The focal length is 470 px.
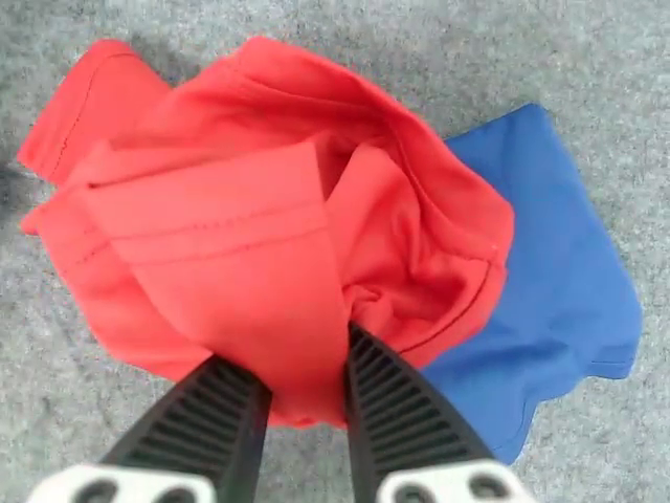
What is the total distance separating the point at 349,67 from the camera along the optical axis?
0.851 ft

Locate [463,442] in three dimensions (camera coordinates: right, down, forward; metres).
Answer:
(0.021, 0.034, 0.086)

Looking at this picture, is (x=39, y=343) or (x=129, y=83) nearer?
(x=129, y=83)

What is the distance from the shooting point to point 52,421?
0.25m

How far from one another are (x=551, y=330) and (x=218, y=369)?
203 mm

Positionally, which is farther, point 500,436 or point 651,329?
point 651,329

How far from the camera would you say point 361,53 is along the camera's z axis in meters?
0.26

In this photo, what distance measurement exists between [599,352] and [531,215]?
0.09 m

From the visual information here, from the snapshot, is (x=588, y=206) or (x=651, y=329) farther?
(x=651, y=329)

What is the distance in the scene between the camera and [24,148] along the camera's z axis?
22.1cm

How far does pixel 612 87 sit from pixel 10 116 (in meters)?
0.33

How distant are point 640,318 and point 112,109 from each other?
28.4cm

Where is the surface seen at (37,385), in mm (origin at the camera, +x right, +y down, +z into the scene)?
(-162, 70, 248)

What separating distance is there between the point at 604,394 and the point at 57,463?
1.047 feet

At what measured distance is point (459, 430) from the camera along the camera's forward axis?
0.09 m

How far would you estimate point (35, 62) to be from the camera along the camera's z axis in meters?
0.24

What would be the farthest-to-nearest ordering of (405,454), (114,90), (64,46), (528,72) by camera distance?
(528,72)
(64,46)
(114,90)
(405,454)

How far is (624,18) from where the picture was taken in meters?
0.28

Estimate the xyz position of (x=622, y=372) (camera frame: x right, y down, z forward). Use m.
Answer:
(0.158, 0.069, 0.271)

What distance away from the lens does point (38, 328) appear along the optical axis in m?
0.25

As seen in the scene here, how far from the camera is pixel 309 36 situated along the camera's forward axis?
0.836 ft

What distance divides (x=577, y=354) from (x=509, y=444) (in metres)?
0.06

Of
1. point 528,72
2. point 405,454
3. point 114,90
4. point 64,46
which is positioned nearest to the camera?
point 405,454
